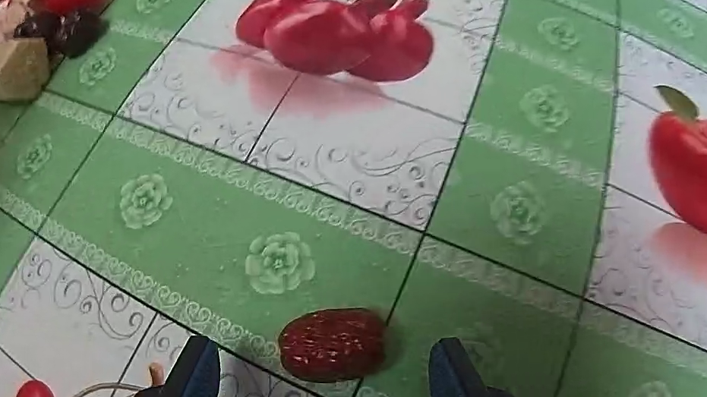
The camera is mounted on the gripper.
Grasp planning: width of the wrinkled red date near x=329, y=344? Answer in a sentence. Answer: The real-world width of the wrinkled red date near x=329, y=344 is close to 0.02 meters.
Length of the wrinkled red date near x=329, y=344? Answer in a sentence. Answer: Physically, the wrinkled red date near x=329, y=344 is about 0.03 meters in length.
